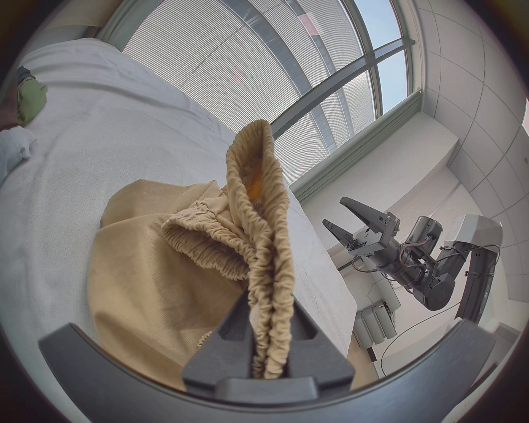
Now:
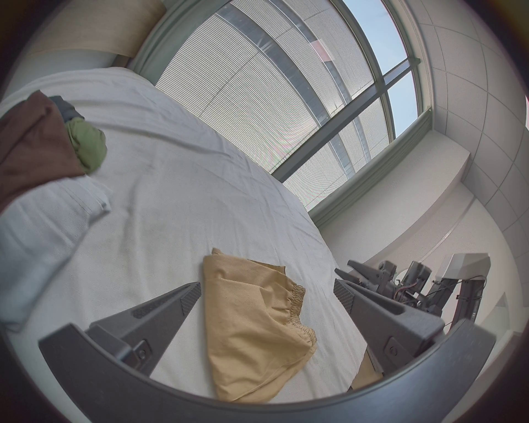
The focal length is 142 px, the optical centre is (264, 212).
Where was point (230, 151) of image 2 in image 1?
[198, 113]
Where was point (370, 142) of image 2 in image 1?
[354, 117]
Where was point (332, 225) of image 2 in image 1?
[313, 201]
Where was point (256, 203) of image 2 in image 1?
[220, 163]
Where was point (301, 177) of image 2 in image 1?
[280, 149]
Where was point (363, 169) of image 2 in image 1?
[346, 145]
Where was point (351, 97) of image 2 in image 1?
[337, 67]
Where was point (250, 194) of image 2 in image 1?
[214, 153]
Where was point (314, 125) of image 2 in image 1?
[295, 93]
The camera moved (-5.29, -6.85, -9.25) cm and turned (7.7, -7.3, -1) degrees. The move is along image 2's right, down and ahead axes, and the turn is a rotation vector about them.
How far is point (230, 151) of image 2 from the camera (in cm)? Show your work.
Same point in image 1: (198, 113)
Lens distortion: too large to triangulate
Estimated depth ≈ 82.1 cm
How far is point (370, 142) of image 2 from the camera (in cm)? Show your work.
Same point in image 1: (354, 117)
Lens distortion: too large to triangulate
Estimated depth ≈ 137.3 cm
